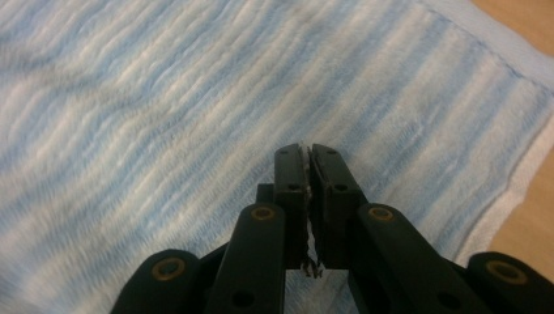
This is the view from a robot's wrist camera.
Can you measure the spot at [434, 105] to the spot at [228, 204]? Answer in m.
0.096 m
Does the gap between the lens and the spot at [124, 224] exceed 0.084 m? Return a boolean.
true
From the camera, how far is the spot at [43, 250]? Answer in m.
0.108 m
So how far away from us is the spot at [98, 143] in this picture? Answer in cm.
11.4 cm
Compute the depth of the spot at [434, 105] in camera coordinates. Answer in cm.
12.1 cm
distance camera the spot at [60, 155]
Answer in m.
0.113 m
